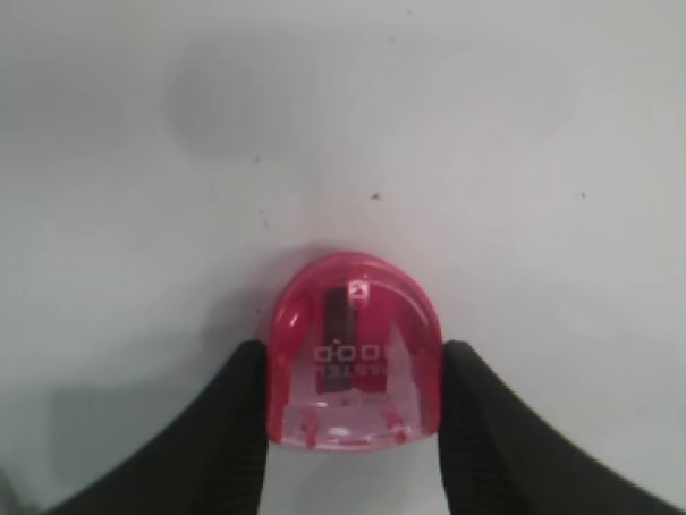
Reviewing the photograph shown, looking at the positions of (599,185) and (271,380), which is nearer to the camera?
(271,380)

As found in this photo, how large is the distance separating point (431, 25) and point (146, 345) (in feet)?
0.316

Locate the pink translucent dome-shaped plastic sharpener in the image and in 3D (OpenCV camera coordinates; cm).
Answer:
[356,370], at (0.3, 2.4, 11.8)

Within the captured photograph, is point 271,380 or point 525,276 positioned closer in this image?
point 271,380

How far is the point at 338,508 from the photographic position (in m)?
0.139

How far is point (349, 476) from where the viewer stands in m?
0.138

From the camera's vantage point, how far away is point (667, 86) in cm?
13.9

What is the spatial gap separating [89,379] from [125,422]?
1.3 centimetres

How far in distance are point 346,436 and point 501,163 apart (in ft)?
0.237

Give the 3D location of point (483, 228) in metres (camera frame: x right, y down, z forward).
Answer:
(0.034, -0.007, 0.135)

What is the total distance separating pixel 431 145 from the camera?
0.130 meters

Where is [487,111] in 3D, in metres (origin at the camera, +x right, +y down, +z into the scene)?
(0.034, -0.035, 0.131)

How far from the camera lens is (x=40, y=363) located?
0.122 m

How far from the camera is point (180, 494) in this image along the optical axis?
0.069m

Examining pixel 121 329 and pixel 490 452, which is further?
pixel 121 329

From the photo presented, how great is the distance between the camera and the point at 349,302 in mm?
117

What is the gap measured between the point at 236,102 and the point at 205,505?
3.23 inches

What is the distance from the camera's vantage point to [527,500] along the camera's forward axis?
6.7 cm
